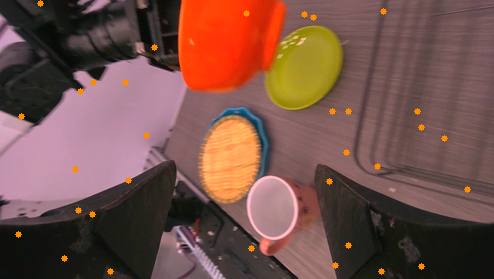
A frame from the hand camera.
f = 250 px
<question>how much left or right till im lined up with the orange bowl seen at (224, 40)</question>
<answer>0.5 in left</answer>
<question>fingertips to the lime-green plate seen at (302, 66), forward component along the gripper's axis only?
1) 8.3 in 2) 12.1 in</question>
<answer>2</answer>
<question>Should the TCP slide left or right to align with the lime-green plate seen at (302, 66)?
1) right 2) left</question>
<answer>1</answer>
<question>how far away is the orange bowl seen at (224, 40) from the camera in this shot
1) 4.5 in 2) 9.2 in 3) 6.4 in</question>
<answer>3</answer>
